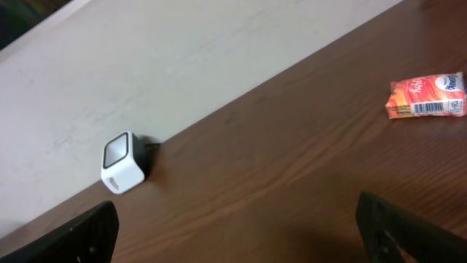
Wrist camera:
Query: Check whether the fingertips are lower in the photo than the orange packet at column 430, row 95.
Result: yes
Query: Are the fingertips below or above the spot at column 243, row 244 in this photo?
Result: above
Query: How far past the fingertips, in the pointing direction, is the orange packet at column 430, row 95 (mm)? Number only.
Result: 198
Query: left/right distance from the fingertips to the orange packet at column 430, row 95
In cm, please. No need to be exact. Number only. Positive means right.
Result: 23
